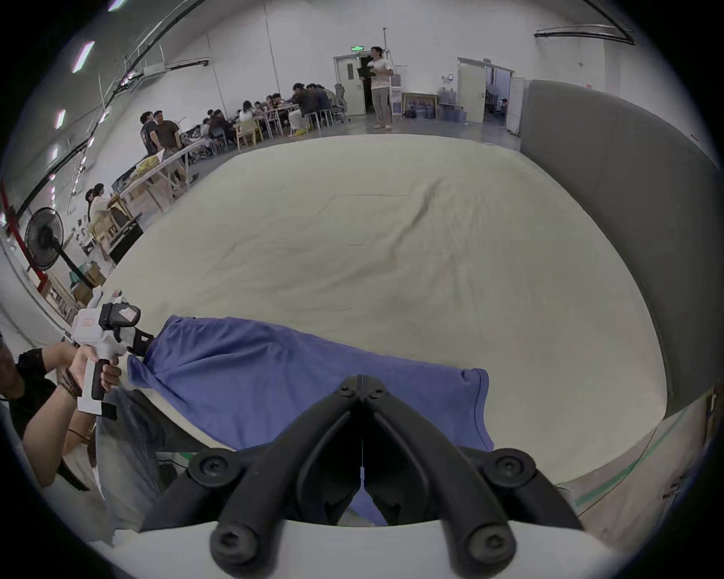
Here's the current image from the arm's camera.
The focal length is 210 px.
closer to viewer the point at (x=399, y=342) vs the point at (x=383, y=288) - the point at (x=399, y=342)
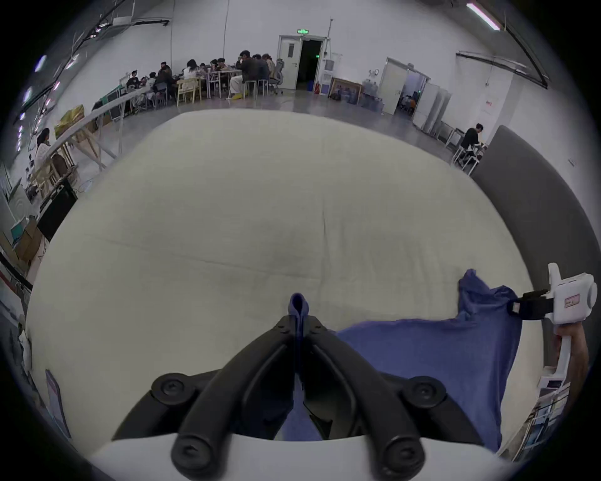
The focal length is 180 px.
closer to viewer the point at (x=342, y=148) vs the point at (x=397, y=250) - the point at (x=397, y=250)
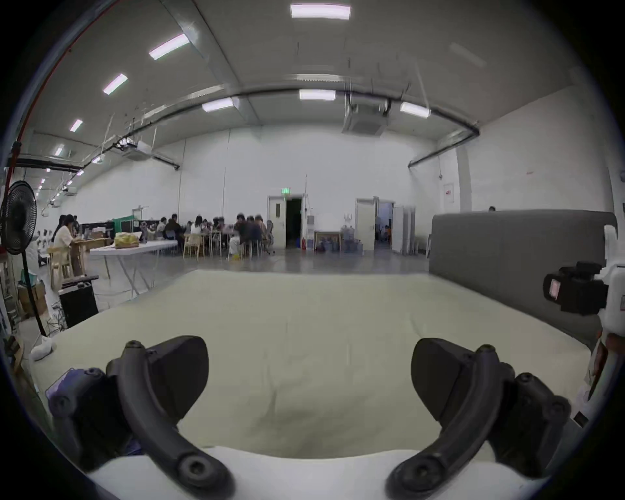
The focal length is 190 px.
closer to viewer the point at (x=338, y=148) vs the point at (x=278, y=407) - the point at (x=278, y=407)
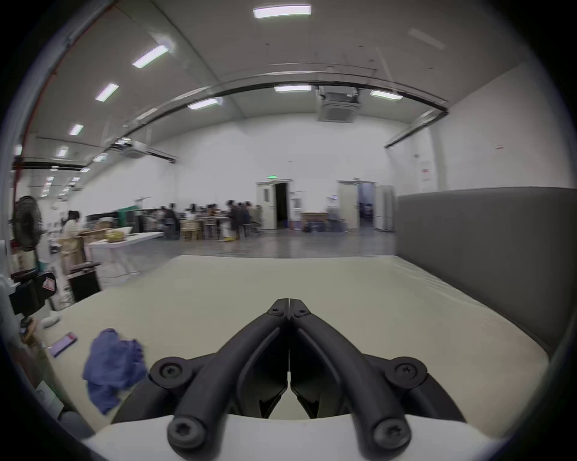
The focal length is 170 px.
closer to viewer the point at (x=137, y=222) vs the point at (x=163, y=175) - the point at (x=137, y=222)
